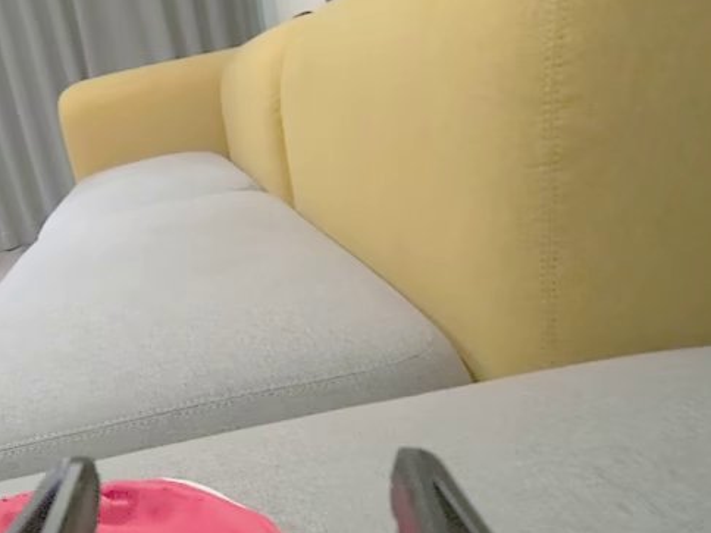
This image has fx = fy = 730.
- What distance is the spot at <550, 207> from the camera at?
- Approximately 0.60 m.
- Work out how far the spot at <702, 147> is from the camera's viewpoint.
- Approximately 0.59 m.
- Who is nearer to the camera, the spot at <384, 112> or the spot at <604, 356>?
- The spot at <604, 356>.
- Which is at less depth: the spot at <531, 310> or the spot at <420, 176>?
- The spot at <531, 310>.
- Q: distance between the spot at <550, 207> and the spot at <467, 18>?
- Approximately 0.18 m.
